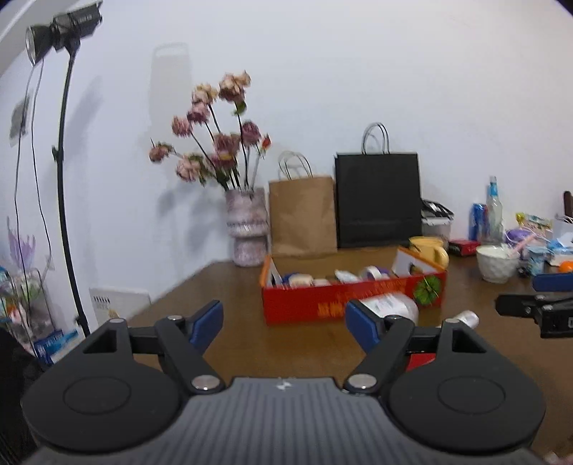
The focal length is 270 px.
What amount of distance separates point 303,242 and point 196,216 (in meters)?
0.41

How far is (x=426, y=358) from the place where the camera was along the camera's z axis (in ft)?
0.78

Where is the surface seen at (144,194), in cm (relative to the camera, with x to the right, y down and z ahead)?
(-56.0, -17.7, 94.4)

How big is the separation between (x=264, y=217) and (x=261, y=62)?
561mm

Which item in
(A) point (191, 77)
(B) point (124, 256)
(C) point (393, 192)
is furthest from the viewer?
(B) point (124, 256)

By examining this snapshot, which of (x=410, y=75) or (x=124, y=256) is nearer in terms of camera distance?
(x=410, y=75)

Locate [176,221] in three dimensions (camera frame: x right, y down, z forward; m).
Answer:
(-0.409, -0.064, 0.942)

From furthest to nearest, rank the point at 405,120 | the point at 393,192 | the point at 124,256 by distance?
the point at 124,256 → the point at 405,120 → the point at 393,192

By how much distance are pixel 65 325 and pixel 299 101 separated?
1772 mm

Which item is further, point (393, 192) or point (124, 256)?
point (124, 256)

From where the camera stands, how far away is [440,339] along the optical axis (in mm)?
75

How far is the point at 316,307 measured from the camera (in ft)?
1.35

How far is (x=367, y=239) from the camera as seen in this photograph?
744 mm

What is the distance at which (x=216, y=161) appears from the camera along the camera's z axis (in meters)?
0.68

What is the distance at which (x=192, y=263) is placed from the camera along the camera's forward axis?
0.96 metres

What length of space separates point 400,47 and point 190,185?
0.93 meters

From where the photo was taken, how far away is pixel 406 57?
72.2 centimetres

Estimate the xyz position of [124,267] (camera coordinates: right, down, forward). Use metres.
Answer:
(-0.705, 0.127, 1.016)

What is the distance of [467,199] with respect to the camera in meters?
0.78

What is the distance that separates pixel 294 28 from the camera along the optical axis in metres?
0.76

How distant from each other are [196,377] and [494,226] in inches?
39.25

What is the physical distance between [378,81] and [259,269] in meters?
0.74

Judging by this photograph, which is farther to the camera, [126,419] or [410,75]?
[410,75]
